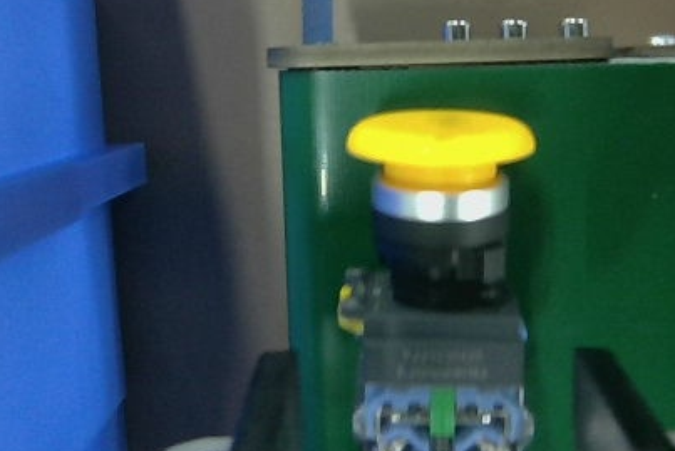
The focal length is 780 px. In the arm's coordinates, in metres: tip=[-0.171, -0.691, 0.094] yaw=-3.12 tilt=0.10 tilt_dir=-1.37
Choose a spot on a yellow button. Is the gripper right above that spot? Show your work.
Yellow button: at (441, 148)
Where the gripper would land: (432, 382)
Offset right in the picture ≈ 0.003 m
Offset up in the picture ≈ 0.050 m
Picture right, in the arm's axes = (cos(yaw), sin(yaw)) = (cos(-3.12), sin(-3.12)) = (-1.000, -0.022)
Picture up, in the arm's axes = (-sin(yaw), cos(yaw)) = (0.022, -1.000)
Move = offset right * picture right + offset up * picture up = 0.003 * (-1.000, -0.022) + 0.050 * (0.022, -1.000) = (-0.002, -0.050) m
Target = tip + move = (-0.171, -0.691) + (-0.002, -0.050) = (-0.173, -0.741) m
Length of the move = sqrt((-0.002)^2 + (-0.050)^2) = 0.050 m
Lined up (within 0.02 m)? 0.050 >= 0.02, so no
